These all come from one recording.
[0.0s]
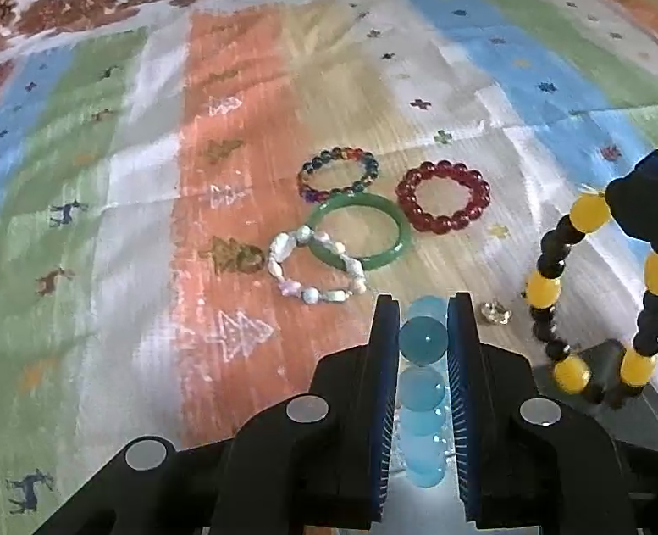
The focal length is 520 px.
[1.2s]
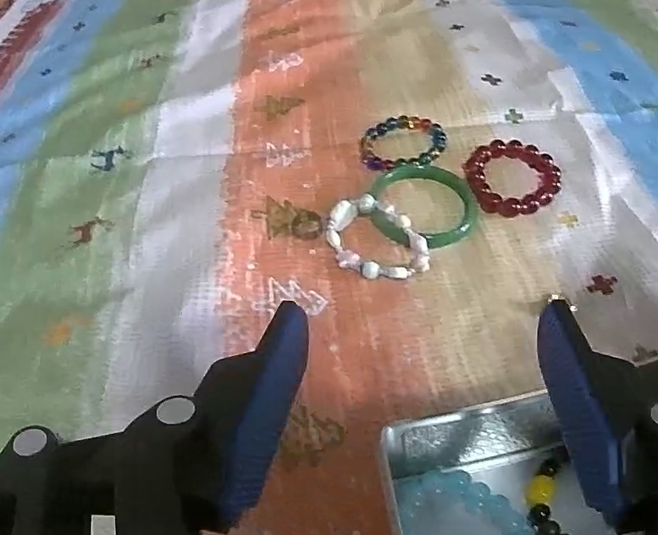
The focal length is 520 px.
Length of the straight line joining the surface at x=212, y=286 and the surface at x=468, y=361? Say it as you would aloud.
One hundred fifty-four millimetres.

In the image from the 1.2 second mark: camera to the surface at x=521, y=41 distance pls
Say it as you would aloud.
Four hundred seventy-five millimetres.

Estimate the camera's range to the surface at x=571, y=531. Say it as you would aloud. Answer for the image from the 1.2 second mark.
Two hundred two millimetres.

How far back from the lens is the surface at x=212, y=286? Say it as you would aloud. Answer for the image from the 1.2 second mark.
Three hundred nine millimetres.

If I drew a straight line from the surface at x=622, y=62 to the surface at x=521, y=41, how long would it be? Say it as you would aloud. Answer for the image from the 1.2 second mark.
One hundred fifteen millimetres.

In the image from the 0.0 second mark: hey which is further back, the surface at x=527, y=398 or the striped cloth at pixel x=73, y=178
The striped cloth at pixel x=73, y=178.

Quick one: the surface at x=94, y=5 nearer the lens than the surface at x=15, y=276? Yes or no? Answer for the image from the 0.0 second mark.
No.

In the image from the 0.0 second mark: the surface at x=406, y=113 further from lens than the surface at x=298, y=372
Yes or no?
Yes.

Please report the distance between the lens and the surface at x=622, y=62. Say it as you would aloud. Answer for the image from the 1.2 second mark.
Four hundred fifty-two millimetres.

